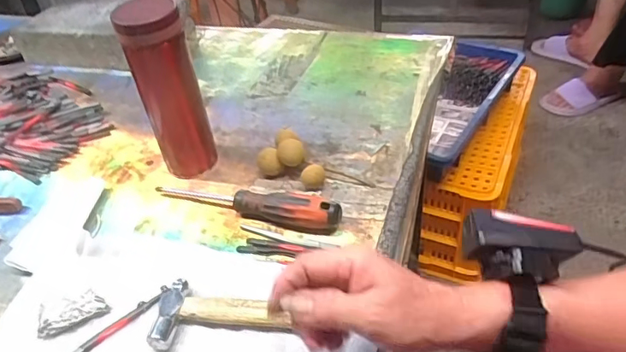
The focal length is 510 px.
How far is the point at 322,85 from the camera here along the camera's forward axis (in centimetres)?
69.7

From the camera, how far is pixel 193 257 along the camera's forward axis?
46.2 cm

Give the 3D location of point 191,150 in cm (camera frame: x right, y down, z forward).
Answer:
(-13.4, -2.8, 56.0)

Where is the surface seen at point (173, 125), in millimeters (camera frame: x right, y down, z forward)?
(-147, -53, 536)

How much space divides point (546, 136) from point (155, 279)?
4.248ft

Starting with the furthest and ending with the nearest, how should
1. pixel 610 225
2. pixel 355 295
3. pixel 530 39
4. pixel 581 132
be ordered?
pixel 530 39 > pixel 581 132 > pixel 610 225 > pixel 355 295

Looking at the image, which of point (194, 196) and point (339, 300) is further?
point (194, 196)

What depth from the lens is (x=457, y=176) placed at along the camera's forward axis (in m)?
0.966

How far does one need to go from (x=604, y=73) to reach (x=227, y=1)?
1.086 meters

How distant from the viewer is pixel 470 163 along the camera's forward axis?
994 mm

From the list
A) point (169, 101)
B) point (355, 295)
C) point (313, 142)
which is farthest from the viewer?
point (313, 142)

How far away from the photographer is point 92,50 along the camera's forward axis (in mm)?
778

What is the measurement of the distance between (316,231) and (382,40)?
38.2cm

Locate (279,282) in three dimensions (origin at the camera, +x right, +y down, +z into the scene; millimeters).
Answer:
(-21, 66, 316)

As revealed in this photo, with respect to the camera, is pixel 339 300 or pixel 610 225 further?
pixel 610 225

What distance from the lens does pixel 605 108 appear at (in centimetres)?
149.3

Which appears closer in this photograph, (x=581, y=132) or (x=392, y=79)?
(x=392, y=79)

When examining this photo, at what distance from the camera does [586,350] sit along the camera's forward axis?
0.315 metres

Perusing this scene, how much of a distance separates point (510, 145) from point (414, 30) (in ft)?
2.843

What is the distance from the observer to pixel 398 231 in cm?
47.3

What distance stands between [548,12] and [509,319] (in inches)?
71.00

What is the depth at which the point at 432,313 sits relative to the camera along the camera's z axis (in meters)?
0.300

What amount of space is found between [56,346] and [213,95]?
39.0cm
